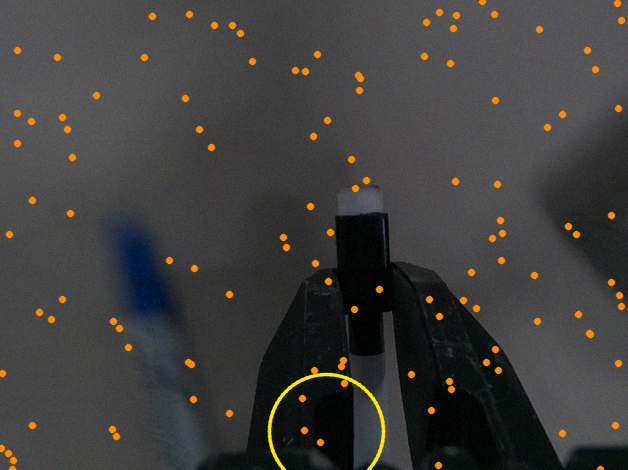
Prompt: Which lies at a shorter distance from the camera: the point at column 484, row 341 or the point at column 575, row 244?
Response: Weighing the point at column 484, row 341 against the point at column 575, row 244 for camera distance, the nearer is the point at column 484, row 341.

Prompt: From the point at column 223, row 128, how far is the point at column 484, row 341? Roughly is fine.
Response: A straight line from the point at column 223, row 128 to the point at column 484, row 341 would be 9cm long.

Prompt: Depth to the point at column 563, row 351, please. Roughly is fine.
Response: The camera sees the point at column 563, row 351 at a depth of 12cm.

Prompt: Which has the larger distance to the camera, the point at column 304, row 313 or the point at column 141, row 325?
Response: Between the point at column 304, row 313 and the point at column 141, row 325, the object deeper in the scene is the point at column 141, row 325.

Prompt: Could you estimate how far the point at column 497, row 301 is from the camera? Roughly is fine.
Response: The photo places the point at column 497, row 301 at a depth of 12cm.

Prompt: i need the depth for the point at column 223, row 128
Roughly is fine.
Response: The camera sees the point at column 223, row 128 at a depth of 12cm.

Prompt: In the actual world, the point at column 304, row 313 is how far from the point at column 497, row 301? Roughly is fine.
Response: The distance from the point at column 304, row 313 to the point at column 497, row 301 is 7cm.

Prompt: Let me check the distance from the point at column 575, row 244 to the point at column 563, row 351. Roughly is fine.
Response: Measured in 3D, the distance from the point at column 575, row 244 to the point at column 563, row 351 is 3cm.

